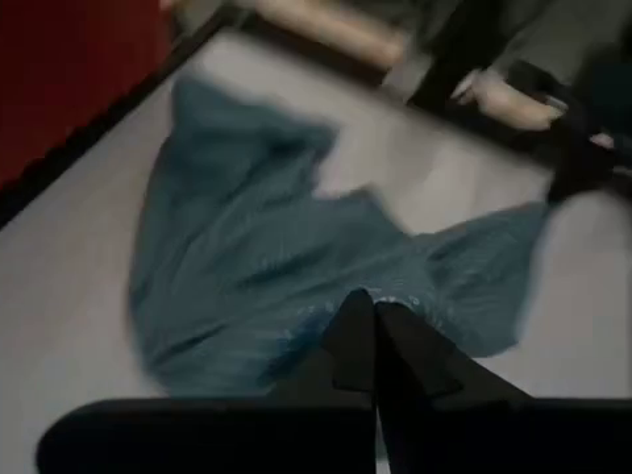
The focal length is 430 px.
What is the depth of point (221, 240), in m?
0.460
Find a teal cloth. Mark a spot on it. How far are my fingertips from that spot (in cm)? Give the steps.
Where the fingertips would meet: at (382, 315), depth ≈ 11.0 cm
Teal cloth: at (256, 252), depth ≈ 45.8 cm
Forward = object depth - fingertip depth = 45.8 - 11.0 = 34.8 cm
Right of the fingertips ≈ -10.4 cm
Down from the fingertips ≈ -0.7 cm
Straight-line distance = √(forward² + right² + down²) = √(34.8² + (-10.4)² + (-0.7)²) = 36.3 cm
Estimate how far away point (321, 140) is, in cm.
54.8
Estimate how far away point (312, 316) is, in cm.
44.5
